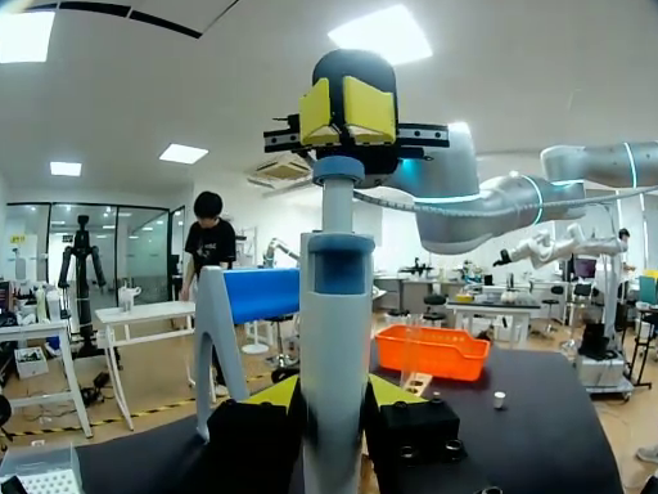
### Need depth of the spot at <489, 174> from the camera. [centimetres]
Relative to the camera, the spot at <489, 174> sits at a depth of 388.2 cm.

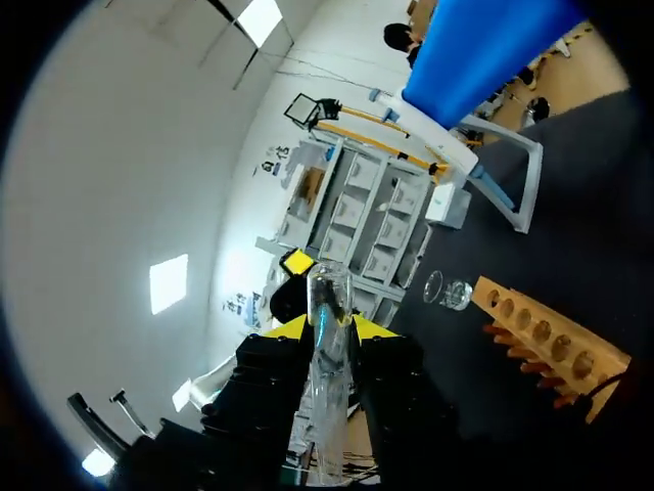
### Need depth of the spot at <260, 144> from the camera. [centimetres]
Relative to the camera, the spot at <260, 144> sits at a depth of 236.6 cm.

